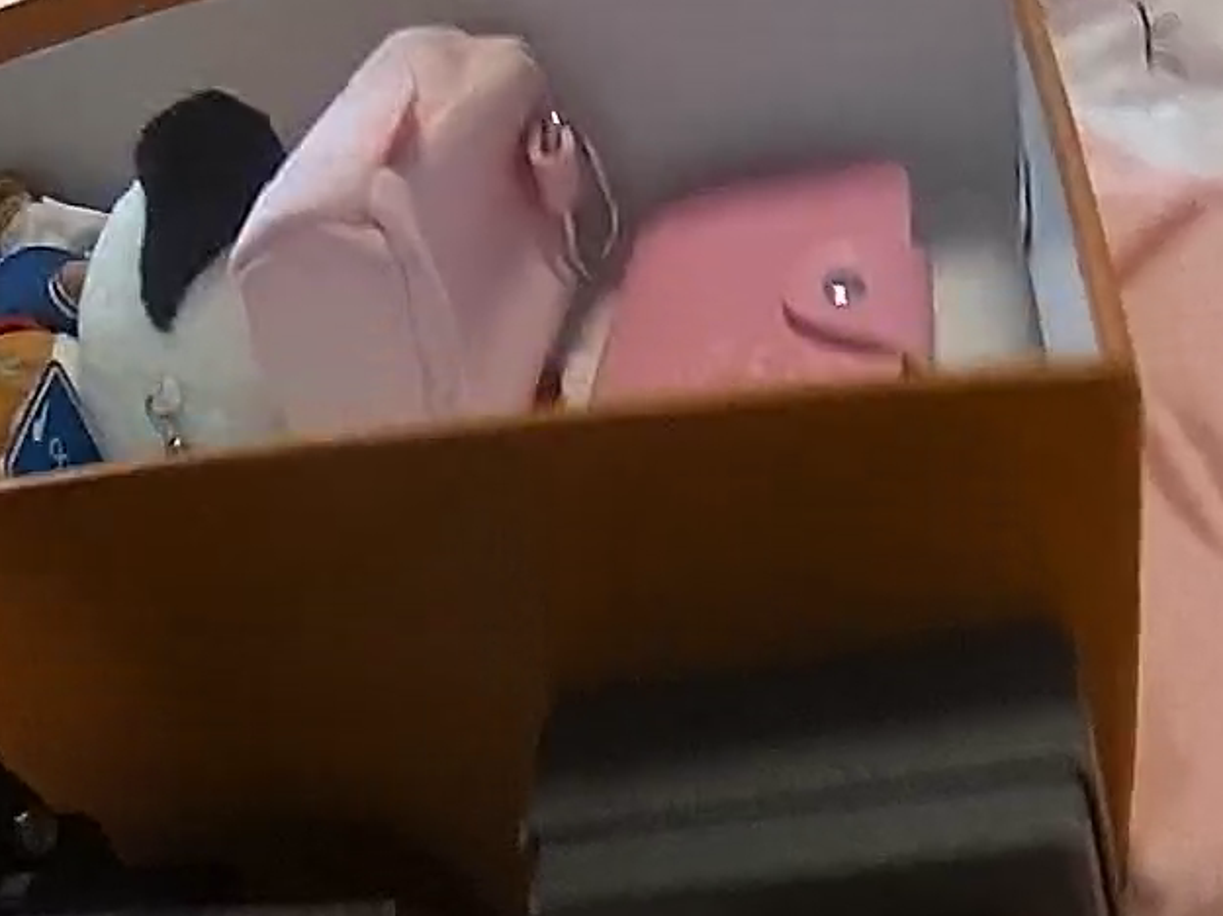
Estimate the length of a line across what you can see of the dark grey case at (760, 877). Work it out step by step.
Actual size ≈ 7.2 cm
Opposite edges: (537, 915), (1106, 820)
Size in the image = √((1106 − 537)² + (915 − 820)²) = 577 px
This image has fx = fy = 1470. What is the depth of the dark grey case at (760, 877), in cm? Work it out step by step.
Depth = focal length × actual size ÷ size in the image = 1470 × 7.2 ÷ 577 = 18.3 cm
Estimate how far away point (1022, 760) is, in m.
0.180
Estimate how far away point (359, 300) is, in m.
0.272
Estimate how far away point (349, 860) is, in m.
0.238
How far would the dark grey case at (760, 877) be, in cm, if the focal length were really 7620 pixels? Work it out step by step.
Depth = focal length × actual size ÷ size in the image = 7620 × 7.2 ÷ 577 = 95.1 cm
